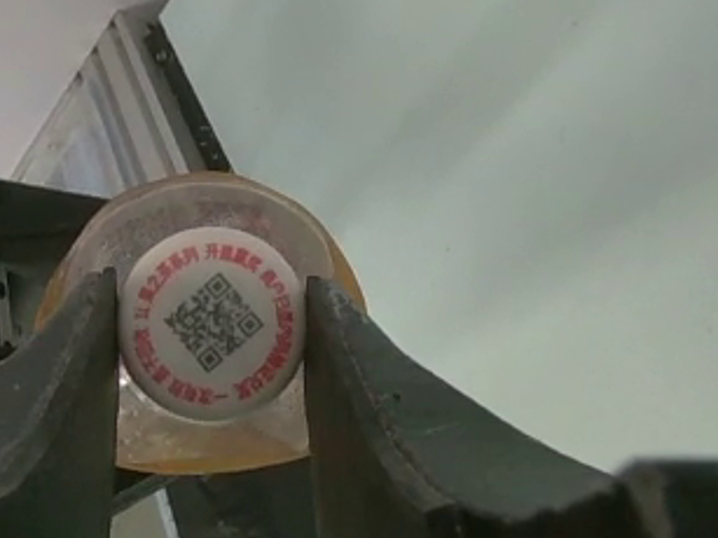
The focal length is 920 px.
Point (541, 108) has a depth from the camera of 0.449 m.
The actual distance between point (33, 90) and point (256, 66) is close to 0.284 m.
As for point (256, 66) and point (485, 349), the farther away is point (256, 66).
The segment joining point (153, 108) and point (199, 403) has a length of 0.582 m.
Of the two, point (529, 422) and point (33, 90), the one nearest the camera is point (529, 422).
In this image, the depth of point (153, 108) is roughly 0.686 m.
